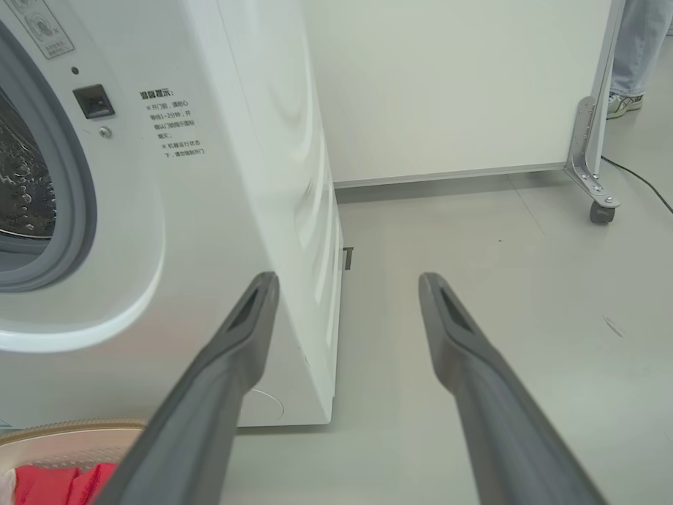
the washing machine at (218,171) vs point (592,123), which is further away point (592,123)
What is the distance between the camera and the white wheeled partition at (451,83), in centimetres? 73.7
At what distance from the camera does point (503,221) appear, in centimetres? 80.4
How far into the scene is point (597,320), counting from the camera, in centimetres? 56.7
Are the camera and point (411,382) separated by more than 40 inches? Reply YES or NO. NO
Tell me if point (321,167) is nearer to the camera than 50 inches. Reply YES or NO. YES
